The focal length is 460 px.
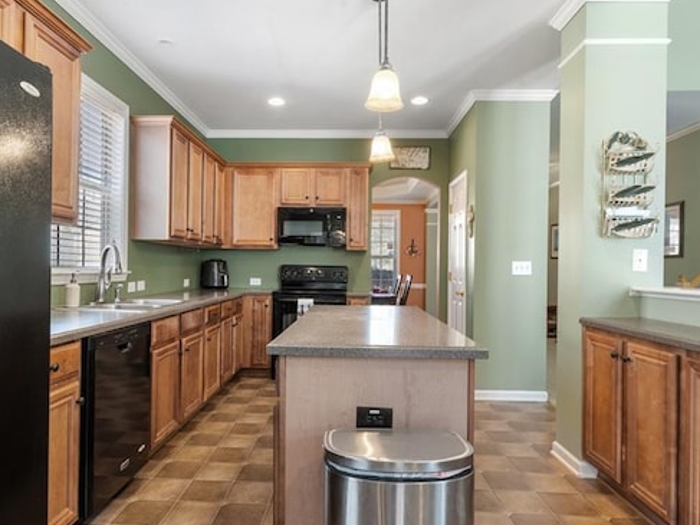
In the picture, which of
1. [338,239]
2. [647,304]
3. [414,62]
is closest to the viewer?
[647,304]

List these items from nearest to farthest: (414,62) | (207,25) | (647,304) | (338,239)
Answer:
(647,304), (207,25), (414,62), (338,239)

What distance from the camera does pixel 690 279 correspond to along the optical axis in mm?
5222

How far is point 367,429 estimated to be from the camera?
1.48m

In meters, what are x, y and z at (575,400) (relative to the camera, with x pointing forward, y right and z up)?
(2.77, 1.34, -0.83)

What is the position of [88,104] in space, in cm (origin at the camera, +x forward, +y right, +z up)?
(304, -175, 105)

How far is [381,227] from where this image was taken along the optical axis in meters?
10.2

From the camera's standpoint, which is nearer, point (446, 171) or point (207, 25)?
point (207, 25)

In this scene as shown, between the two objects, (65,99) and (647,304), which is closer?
(65,99)

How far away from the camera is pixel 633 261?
106 inches

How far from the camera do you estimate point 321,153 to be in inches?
219

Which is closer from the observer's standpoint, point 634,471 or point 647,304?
point 634,471

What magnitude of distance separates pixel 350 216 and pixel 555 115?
2.38 metres

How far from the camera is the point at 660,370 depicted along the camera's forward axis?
204cm

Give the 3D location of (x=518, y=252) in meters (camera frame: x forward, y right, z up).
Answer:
(4.31, 1.54, 0.09)

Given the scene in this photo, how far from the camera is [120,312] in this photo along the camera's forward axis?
2472 millimetres

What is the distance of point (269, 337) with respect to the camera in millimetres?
4819

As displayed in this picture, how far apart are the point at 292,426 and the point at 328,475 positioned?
1.07 ft

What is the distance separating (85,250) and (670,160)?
20.8ft

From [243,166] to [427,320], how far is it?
3643 millimetres

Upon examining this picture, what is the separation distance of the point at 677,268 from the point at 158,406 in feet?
19.0

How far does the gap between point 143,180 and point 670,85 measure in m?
4.21

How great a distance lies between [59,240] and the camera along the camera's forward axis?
2.72 m
